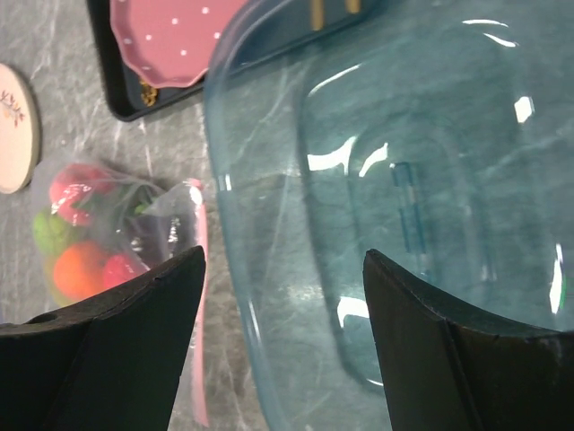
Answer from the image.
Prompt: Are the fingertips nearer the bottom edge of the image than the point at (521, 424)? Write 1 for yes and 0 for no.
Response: 0

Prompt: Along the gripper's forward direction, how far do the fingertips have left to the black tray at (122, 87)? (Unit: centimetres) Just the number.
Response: 30.3

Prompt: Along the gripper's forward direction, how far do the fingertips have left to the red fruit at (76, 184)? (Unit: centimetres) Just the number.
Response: 20.0

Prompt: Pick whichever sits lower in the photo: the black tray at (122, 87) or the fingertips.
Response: the fingertips

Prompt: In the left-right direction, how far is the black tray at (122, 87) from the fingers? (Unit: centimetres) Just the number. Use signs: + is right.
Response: -20.4

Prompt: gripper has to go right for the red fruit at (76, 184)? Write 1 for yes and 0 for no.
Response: 0

